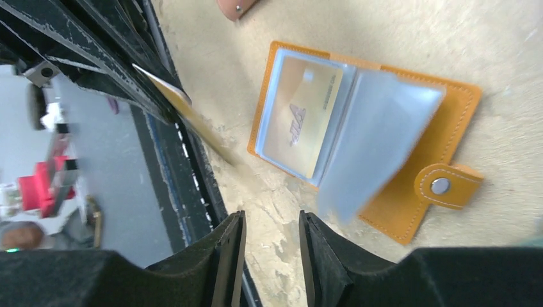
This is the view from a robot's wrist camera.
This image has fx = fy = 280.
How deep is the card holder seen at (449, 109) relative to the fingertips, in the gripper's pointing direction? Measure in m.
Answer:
Approximately 0.046 meters.
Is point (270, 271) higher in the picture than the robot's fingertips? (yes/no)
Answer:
No.
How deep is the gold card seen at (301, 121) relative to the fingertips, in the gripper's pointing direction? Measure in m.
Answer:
Approximately 0.097 meters.
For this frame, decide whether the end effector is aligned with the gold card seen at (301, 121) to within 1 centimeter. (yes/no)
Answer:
No.
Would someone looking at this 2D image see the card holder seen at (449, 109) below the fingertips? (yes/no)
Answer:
No.
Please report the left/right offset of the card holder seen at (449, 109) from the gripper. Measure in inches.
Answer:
Right: 3.9 inches.
